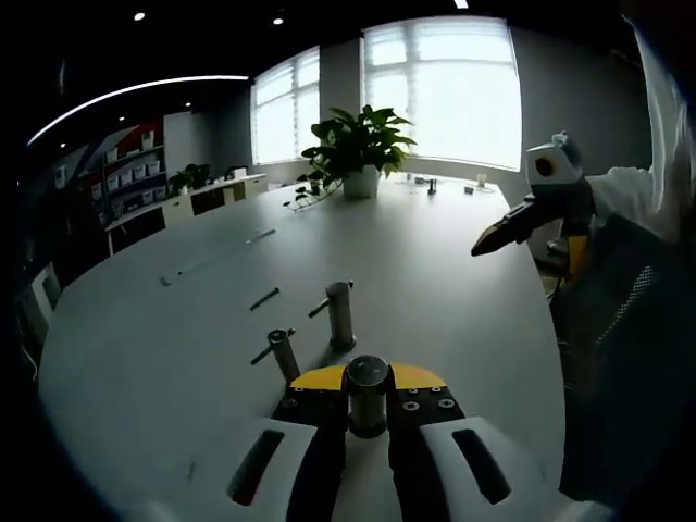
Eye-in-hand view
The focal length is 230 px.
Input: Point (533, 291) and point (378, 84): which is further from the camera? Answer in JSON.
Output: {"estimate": "point (378, 84)"}
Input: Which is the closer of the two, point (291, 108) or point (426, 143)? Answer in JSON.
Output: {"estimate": "point (426, 143)"}
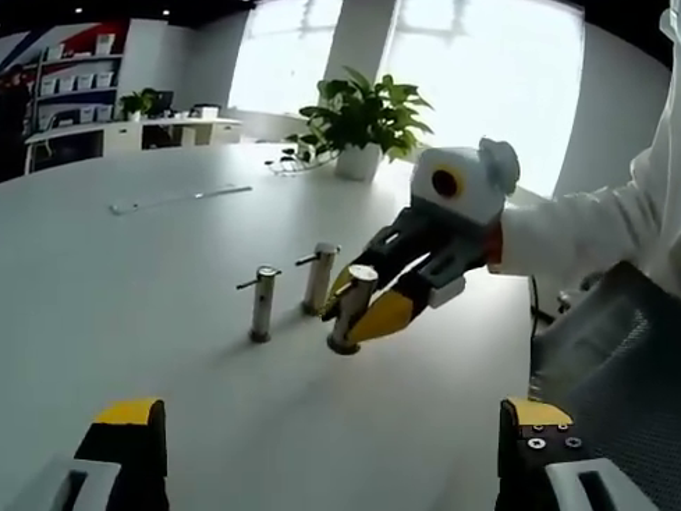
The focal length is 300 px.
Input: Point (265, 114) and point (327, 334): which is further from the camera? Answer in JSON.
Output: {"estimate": "point (265, 114)"}
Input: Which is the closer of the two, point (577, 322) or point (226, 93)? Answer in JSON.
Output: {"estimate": "point (577, 322)"}
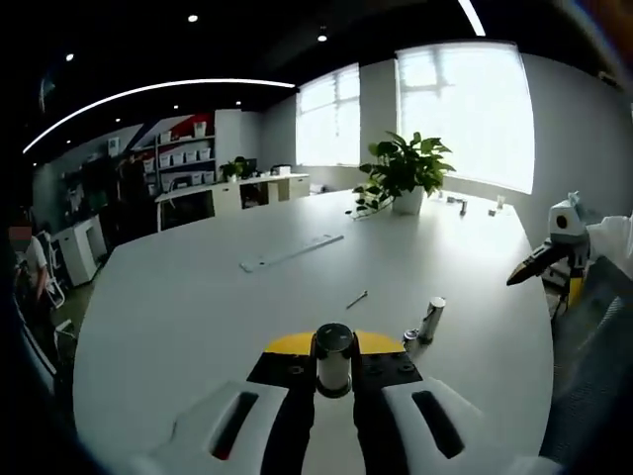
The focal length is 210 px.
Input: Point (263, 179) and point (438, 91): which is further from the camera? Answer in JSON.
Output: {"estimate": "point (263, 179)"}
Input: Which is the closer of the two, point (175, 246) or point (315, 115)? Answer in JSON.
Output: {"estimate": "point (175, 246)"}
